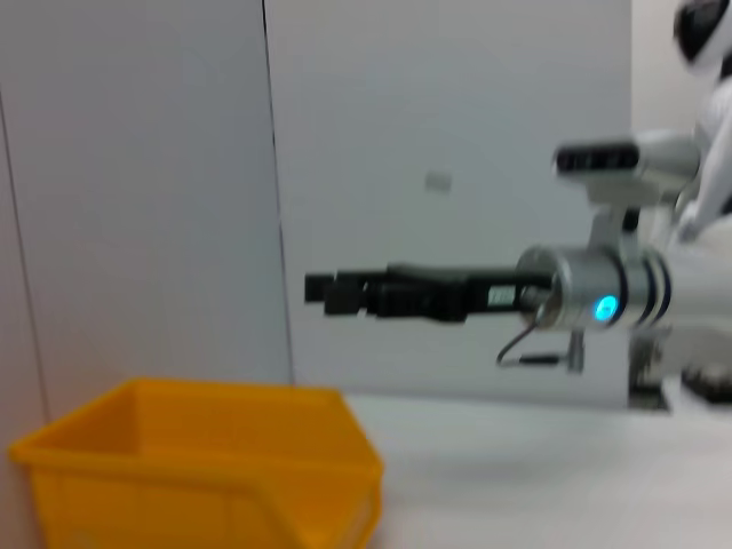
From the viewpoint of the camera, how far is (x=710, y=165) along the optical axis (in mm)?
1692

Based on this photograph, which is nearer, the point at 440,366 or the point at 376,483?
the point at 376,483

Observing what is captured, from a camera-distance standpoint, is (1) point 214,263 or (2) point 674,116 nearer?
(1) point 214,263

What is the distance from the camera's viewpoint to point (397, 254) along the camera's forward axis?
817mm

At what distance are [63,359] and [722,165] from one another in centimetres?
159.7

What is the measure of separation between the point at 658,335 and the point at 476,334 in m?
1.256

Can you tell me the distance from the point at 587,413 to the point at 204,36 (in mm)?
556

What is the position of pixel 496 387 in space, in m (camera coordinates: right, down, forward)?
(0.162, 0.129, 0.818)

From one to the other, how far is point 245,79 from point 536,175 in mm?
335

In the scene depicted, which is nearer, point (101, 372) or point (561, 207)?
point (101, 372)

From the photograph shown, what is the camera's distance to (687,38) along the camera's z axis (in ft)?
5.849

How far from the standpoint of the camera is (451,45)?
75.5 cm

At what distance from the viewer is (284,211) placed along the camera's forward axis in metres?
0.841

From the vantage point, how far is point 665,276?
51.0cm

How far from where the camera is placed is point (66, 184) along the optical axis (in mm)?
515

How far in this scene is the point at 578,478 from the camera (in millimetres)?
613

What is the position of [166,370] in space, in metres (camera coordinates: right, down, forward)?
(-0.174, 0.084, 0.635)
